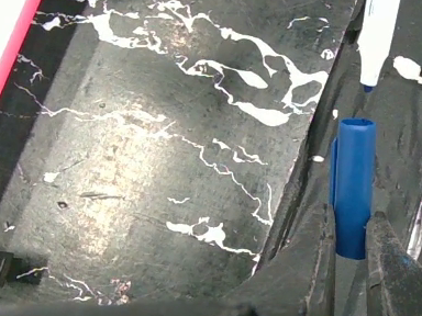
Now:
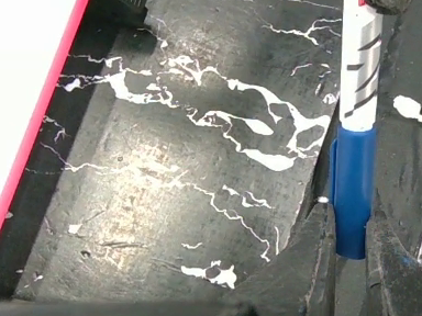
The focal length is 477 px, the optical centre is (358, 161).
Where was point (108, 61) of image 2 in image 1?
[91, 1]
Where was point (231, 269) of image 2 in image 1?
[220, 226]
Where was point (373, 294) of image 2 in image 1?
on the gripper
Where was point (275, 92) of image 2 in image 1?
[270, 44]
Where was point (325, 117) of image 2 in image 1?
[323, 73]
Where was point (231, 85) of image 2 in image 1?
[224, 33]
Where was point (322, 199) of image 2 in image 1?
[317, 159]
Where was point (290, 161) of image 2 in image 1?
[285, 117]
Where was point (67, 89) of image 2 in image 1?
[45, 27]
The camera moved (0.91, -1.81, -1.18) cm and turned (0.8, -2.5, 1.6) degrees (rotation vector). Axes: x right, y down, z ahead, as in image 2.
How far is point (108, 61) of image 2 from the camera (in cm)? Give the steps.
Match in image 1: (91, 1)
Lens distortion: small
Corrected for the turn = (91, 1) rotated by (-0.8, 2.5, -1.6) degrees = (115, 19)
Parallax in y = 19 − 61 = -42 px
Pixels from centre = 19 − 161 = -142 px
Depth = (focal length × move down − pixels from centre × move ahead) / parallax = (477 × (-1.81) − (-142) × (-1.18)) / (-42) = (-863.37 − 167.56) / (-42) = -1030.93 / (-42) = 24.5 cm
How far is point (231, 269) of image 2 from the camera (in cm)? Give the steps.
Match in image 1: (220, 226)
Lens distortion: small
Corrected for the turn = (220, 226) rotated by (-0.8, 2.5, -1.6) degrees = (244, 236)
Parallax in y = 236 − 269 = -33 px
Pixels from centre = 236 − 161 = 75 px
Depth = (focal length × move down − pixels from centre × move ahead) / parallax = (477 × (-1.81) − 75 × (-1.18)) / (-33) = (-863.37 − (-88.5)) / (-33) = -774.87 / (-33) = 23.5 cm
